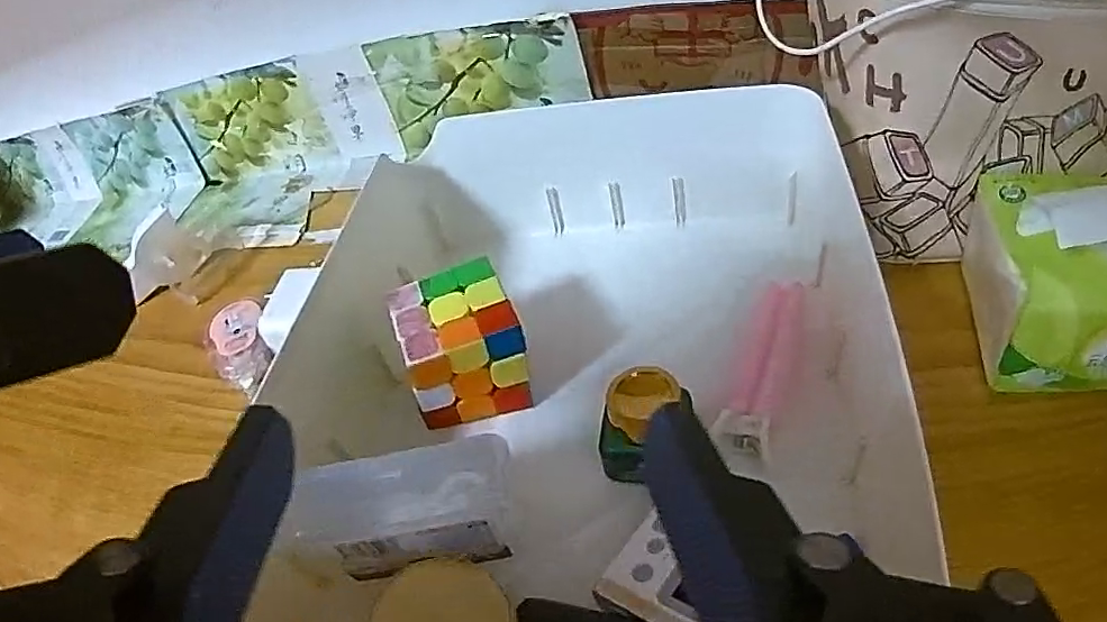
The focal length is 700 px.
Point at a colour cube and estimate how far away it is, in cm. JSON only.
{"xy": [457, 327], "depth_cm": 31.1}
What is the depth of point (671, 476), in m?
0.104
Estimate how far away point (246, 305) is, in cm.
43.0
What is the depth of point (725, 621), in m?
0.075
